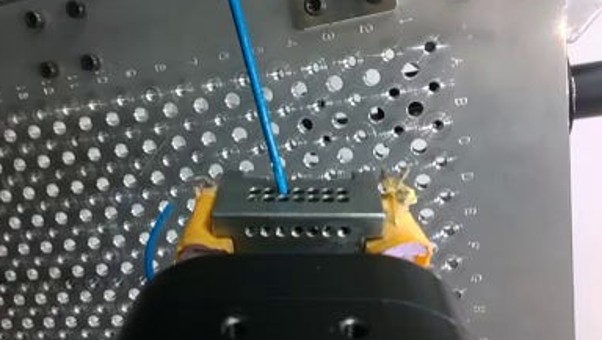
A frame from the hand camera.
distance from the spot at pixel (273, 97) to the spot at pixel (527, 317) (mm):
190
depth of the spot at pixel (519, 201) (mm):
251
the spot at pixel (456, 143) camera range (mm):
250
